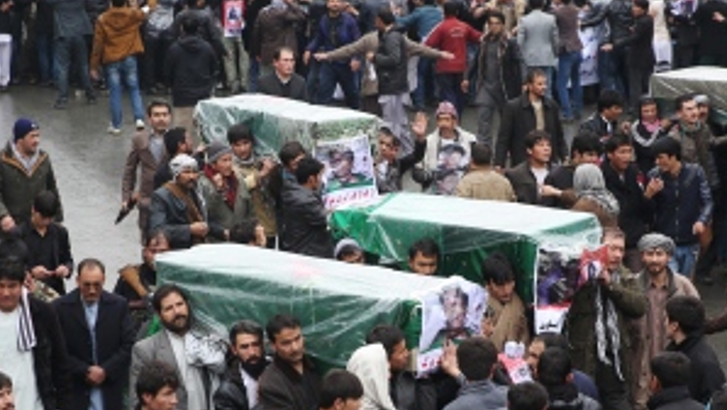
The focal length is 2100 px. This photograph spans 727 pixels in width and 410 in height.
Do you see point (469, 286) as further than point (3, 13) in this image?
No

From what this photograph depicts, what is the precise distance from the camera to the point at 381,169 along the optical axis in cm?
1492

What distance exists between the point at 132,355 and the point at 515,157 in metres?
7.27

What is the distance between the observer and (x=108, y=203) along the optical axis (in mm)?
19360

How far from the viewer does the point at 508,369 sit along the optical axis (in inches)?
408

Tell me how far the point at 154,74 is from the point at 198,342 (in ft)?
49.8

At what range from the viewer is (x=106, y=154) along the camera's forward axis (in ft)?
71.0

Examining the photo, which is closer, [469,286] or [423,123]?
[469,286]

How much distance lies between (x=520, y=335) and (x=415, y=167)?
4376 mm

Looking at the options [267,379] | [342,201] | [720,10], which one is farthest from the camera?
[720,10]

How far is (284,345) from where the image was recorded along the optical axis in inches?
385

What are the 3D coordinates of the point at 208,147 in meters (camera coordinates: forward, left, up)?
(14.94, 1.10, 0.41)

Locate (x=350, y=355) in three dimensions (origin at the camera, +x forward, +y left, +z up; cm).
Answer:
(1015, 6, -73)

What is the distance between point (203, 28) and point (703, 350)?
1171cm

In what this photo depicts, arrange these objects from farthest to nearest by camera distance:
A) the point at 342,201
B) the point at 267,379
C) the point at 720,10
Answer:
the point at 720,10
the point at 342,201
the point at 267,379

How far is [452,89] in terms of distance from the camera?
902 inches

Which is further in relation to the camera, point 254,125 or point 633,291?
point 254,125

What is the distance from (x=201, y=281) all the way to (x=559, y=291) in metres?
1.94

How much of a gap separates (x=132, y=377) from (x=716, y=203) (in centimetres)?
713

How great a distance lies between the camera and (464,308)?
34.0 ft

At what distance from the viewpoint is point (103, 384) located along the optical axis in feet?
37.5

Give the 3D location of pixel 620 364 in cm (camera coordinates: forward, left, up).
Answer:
(1140, -140, -87)

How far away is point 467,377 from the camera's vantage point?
31.0 feet
